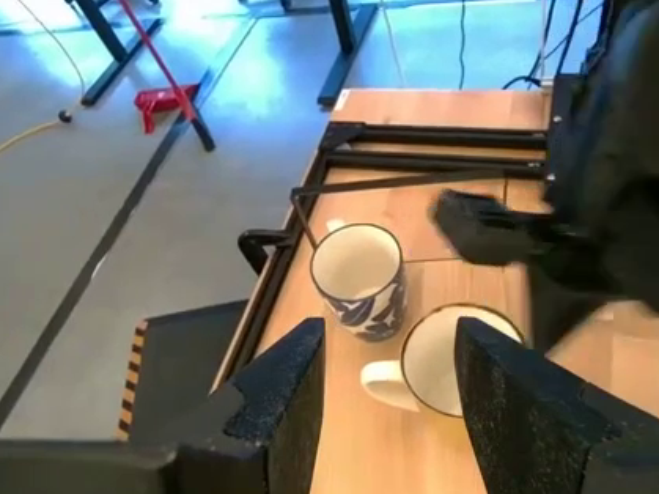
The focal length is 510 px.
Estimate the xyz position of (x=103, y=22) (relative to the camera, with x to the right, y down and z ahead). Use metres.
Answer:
(-1.196, -1.183, 2.693)

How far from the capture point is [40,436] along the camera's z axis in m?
1.58

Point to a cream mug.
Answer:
(431,362)

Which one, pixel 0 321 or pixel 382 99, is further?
pixel 0 321

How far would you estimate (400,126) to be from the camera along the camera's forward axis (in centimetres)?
75.9

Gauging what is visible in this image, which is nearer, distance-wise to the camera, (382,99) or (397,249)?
(397,249)

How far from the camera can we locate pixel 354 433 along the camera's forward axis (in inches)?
18.98

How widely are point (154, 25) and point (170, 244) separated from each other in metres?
1.76

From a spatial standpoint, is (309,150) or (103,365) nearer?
(103,365)

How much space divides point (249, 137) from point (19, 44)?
209.6 centimetres

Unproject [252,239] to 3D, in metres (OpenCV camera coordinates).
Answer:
(-0.102, -0.010, 0.677)

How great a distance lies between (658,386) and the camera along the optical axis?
47.9 cm

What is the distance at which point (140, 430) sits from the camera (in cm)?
149.6

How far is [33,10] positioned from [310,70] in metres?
2.33

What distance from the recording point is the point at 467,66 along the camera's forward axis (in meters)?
2.12

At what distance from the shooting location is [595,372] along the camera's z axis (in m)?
0.50

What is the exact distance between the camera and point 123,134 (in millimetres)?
2439

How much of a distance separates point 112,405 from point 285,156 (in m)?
1.11
